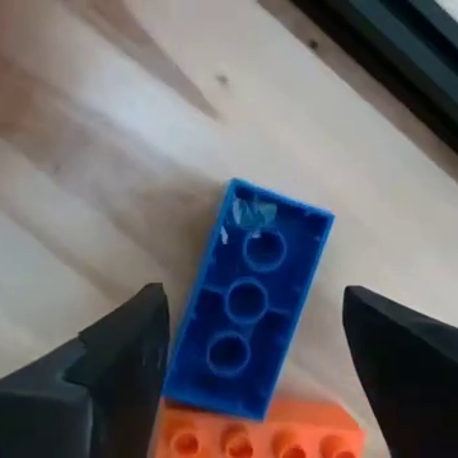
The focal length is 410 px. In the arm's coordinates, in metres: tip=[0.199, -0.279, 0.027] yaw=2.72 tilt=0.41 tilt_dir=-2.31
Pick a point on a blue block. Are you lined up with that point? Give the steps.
Blue block: at (247, 299)
Going straight down, the gripper lands at: (250, 294)
Error right in the picture ≈ -0.001 m
Error up in the picture ≈ -0.002 m
Picture right, in the arm's axes = (cos(yaw), sin(yaw)) = (cos(2.72), sin(2.72)) = (-0.912, 0.409)
Picture up, in the arm's axes = (-sin(yaw), cos(yaw)) = (-0.409, -0.912)
Move = error right · picture right + error up · picture up = -0.001 · (-0.912, 0.409) + (-0.002) · (-0.409, -0.912) = (0.002, 0.001) m
New position = tip + move = (0.199, -0.279) + (0.002, 0.001) = (0.201, -0.278) m
Length of the move = √(0.002² + 0.001²) = 0.002 m
Lined up (within 0.02 m)? 0.002 < 0.02, so yes
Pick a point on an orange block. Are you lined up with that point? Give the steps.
Orange block: at (253, 430)
Going straight down, the gripper lands at: (250, 294)
Error right in the picture ≈ 0.002 m
Error up in the picture ≈ -0.043 m
Picture right, in the arm's axes = (cos(yaw), sin(yaw)) = (cos(2.72), sin(2.72)) = (-0.912, 0.409)
Picture up, in the arm's axes = (-sin(yaw), cos(yaw)) = (-0.409, -0.912)
Move = error right · picture right + error up · picture up = 0.002 · (-0.912, 0.409) + (-0.043) · (-0.409, -0.912) = (0.016, 0.040) m
New position = tip + move = (0.199, -0.279) + (0.016, 0.040) = (0.215, -0.239) m
Length of the move = √(0.016² + 0.040²) = 0.043 m
Lined up (within 0.02 m)? 0.043 ≥ 0.02, so no
